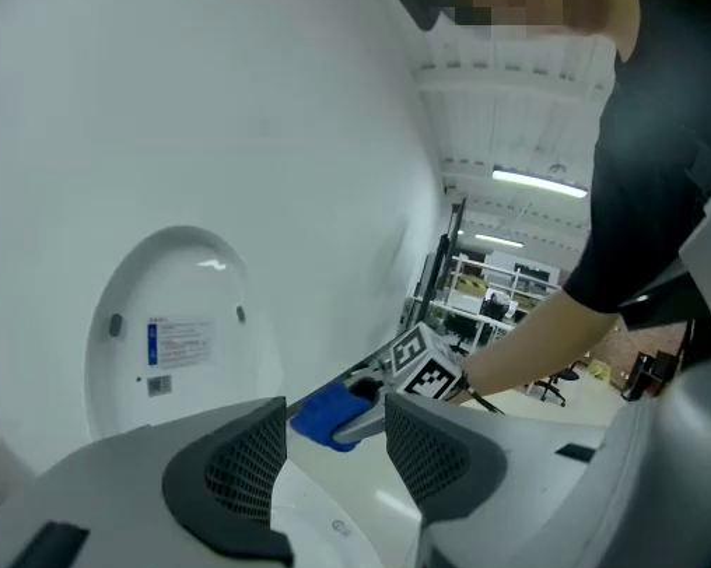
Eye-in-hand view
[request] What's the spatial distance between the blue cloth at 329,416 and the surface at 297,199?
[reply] roughly 0.81m
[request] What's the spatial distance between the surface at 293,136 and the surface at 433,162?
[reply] roughly 2.97m
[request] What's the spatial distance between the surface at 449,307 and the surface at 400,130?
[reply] roughly 2.41m
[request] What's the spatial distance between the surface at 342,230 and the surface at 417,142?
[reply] roughly 1.79m
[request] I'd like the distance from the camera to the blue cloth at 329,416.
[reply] About 0.28m.
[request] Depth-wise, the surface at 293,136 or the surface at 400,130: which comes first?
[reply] The surface at 293,136, by the look of it.
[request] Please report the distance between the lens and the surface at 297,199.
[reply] Somewhere near 0.83m.
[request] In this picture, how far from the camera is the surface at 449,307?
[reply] I'd estimate 3.04m.
